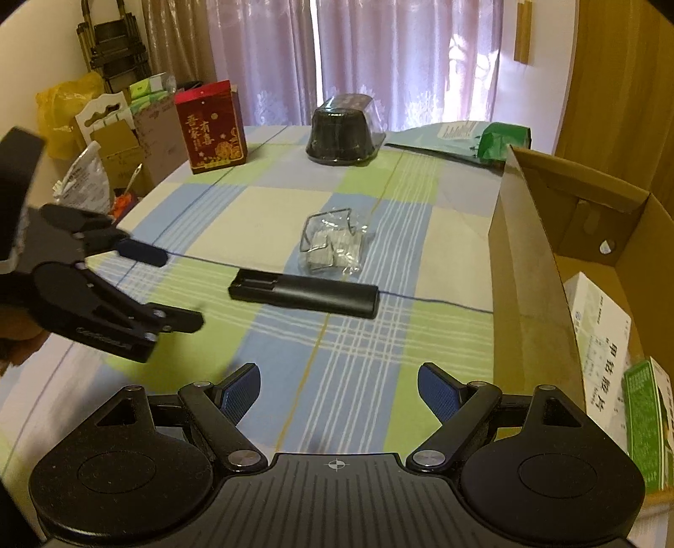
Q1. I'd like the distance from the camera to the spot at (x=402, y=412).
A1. approx. 0.230 metres

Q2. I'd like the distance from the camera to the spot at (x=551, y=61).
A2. approx. 0.456 metres

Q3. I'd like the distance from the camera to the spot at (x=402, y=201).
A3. approx. 0.423 metres

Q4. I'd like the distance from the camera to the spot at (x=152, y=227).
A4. approx. 0.424 metres

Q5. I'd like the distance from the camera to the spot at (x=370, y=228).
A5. approx. 0.384 metres

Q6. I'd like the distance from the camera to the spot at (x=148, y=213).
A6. approx. 0.452 metres

